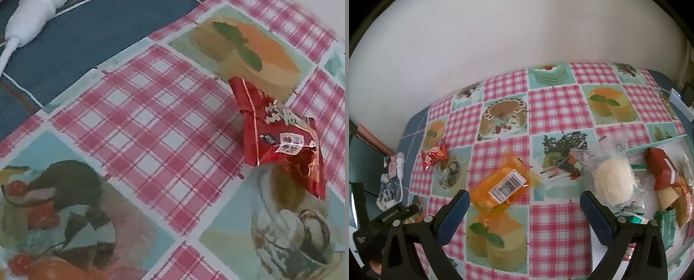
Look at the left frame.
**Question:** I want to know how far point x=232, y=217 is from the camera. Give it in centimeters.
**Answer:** around 19cm

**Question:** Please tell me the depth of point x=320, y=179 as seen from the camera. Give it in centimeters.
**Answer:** around 20cm

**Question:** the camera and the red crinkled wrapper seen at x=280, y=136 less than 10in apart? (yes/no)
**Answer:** yes

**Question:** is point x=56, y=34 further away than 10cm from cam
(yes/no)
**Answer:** yes

